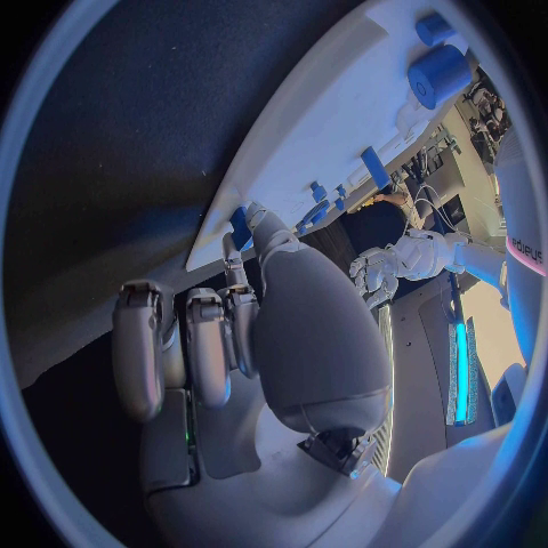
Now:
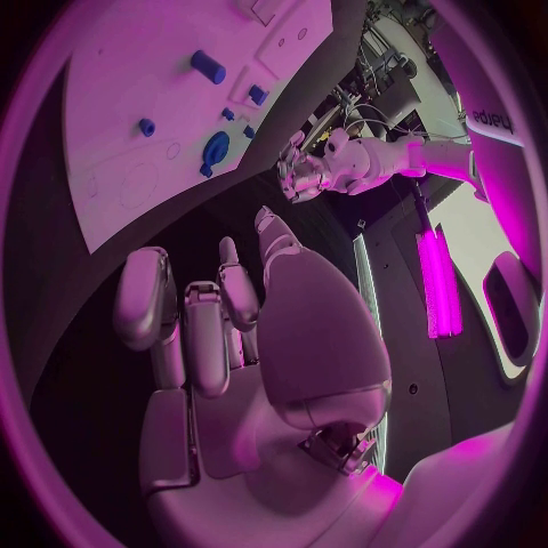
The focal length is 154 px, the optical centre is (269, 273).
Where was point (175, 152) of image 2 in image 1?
[297, 210]
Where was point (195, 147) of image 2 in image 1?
[307, 210]
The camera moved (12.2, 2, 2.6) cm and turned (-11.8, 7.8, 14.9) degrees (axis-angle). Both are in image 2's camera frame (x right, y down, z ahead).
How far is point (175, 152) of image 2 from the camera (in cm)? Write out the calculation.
Match in image 1: (297, 210)
Lens distortion: too large to triangulate
Depth ≈ 17.2 cm
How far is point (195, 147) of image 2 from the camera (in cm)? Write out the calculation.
Match in image 1: (307, 210)
Lens distortion: too large to triangulate
Depth ≈ 20.3 cm
